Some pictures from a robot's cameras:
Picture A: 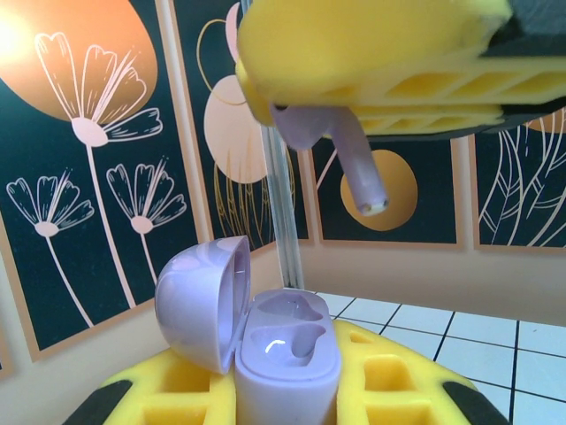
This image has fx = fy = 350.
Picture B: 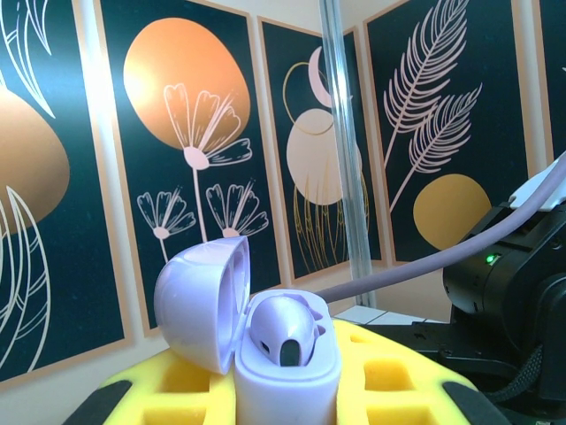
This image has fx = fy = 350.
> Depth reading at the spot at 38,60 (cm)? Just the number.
52
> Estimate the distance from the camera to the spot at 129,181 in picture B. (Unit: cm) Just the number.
60
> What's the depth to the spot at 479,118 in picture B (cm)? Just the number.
71
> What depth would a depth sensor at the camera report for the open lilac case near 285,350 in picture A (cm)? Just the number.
7
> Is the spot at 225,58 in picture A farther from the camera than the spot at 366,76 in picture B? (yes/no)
No.
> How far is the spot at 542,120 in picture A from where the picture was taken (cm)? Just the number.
58
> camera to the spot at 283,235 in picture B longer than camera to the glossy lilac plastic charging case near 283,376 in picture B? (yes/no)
Yes.
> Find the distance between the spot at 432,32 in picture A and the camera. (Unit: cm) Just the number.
5
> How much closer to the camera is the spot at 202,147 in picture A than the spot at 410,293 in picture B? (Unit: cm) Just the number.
15
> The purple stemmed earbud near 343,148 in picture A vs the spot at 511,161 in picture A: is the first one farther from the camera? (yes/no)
No.
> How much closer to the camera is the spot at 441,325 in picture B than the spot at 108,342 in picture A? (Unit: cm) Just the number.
34
